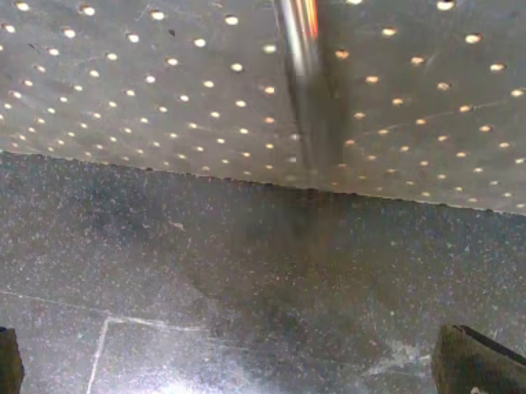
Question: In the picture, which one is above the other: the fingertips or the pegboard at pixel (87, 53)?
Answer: In the picture, the pegboard at pixel (87, 53) is above the fingertips.

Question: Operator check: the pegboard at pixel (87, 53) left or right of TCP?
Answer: The answer is left.

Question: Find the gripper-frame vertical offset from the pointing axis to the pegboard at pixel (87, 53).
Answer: It's 1.5 inches up in the gripper's frame.

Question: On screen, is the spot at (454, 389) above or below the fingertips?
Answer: The spot at (454, 389) appears below the fingertips in the frame.

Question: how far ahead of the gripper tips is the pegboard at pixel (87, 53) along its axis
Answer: About 4.8 inches, forward only.

